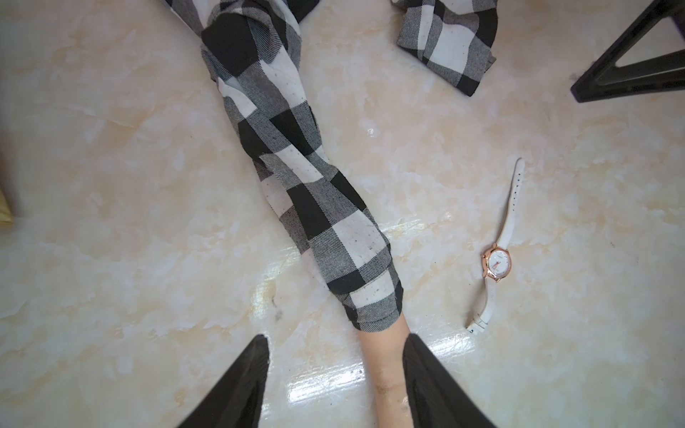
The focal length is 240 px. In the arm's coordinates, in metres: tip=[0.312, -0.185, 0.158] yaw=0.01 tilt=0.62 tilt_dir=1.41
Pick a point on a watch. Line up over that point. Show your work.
Watch: at (496, 264)
Spot straight below the gripper: (323, 286)
Error right in the image ≈ 0.188 m
Error up in the image ≈ 0.018 m
Image right, in the arm's axes = (cos(yaw), sin(yaw)) = (cos(0.01), sin(0.01)) = (1.000, 0.010)
Image up, in the arm's axes = (-sin(yaw), cos(yaw)) = (-0.010, 1.000)
Move = error right × image right + error up × image up = 0.188 × (1.000, 0.010) + 0.018 × (-0.010, 1.000) = (0.188, 0.020) m
New position = tip + move = (0.312, -0.185) + (0.188, 0.020) = (0.500, -0.165) m
Distance to move = √(0.188² + 0.020²) = 0.189 m
Lined up before the move (within 0.02 m)? 0.189 ≥ 0.02, so no
